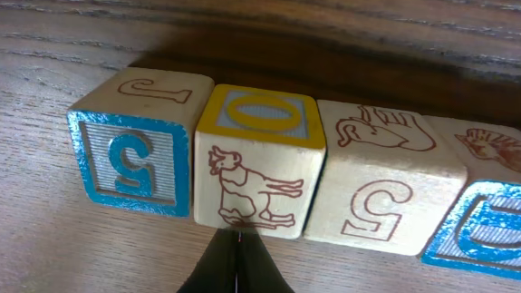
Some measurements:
Please say distance from gripper finger tip until the blue-faced end block at (128,197).
[A] 10 mm
[B] 24 mm
[C] 16 mm
[D] 37 mm
D

From the wrist camera view, how far is the yellow-faced block at (259,152) from the fingertips?
[A] 43 mm
[B] 25 mm
[C] 9 mm
[D] 15 mm
A

